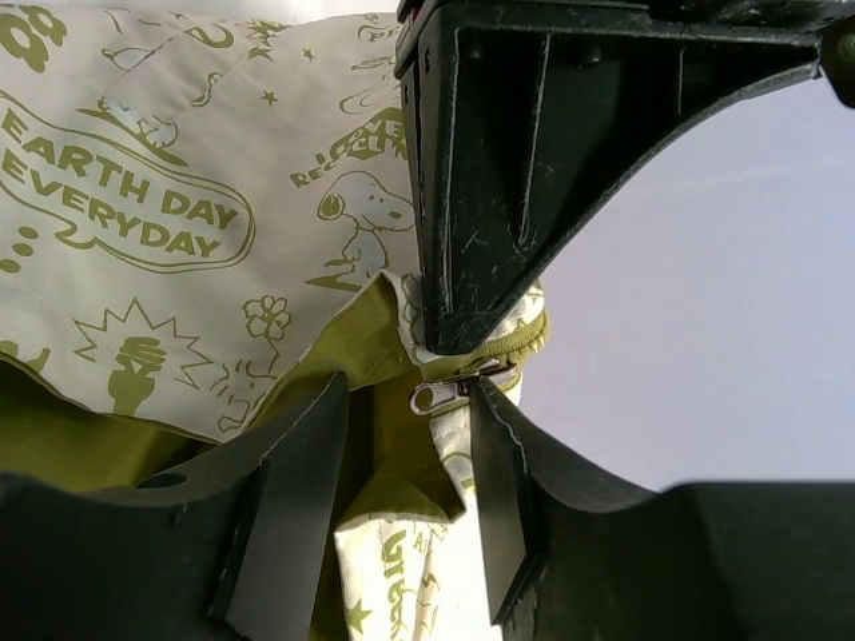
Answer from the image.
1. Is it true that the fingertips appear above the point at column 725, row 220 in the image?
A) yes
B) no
B
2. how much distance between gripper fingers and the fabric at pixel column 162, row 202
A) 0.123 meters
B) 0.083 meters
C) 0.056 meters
A
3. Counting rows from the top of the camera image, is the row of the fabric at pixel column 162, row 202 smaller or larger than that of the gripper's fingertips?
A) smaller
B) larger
A
